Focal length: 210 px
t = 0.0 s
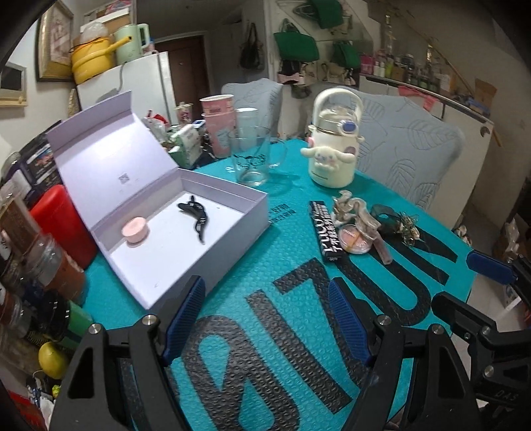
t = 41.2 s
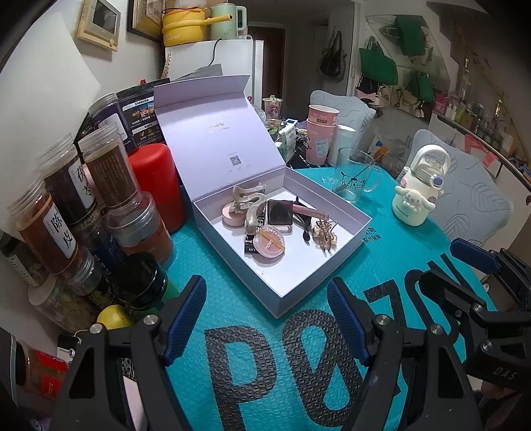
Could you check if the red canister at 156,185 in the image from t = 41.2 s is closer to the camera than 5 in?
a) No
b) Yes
a) No
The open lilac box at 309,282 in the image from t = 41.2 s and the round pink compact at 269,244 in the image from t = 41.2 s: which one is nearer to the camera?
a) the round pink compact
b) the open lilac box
b) the open lilac box
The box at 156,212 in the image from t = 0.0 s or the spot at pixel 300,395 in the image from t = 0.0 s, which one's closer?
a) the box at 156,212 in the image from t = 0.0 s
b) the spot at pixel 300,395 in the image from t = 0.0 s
b) the spot at pixel 300,395 in the image from t = 0.0 s
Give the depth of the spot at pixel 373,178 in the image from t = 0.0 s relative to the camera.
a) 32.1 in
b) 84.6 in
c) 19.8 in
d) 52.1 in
c) 19.8 in
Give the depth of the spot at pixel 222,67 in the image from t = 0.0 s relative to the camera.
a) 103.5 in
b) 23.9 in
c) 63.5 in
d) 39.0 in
a) 103.5 in
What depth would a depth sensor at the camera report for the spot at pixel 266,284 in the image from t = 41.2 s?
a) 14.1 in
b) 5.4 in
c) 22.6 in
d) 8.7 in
d) 8.7 in
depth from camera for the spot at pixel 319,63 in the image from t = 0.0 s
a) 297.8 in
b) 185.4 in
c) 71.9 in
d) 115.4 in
c) 71.9 in
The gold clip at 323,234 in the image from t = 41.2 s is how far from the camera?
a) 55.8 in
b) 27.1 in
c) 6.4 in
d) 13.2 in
d) 13.2 in
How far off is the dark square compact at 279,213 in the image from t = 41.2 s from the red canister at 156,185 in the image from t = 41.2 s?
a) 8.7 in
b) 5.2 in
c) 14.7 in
a) 8.7 in
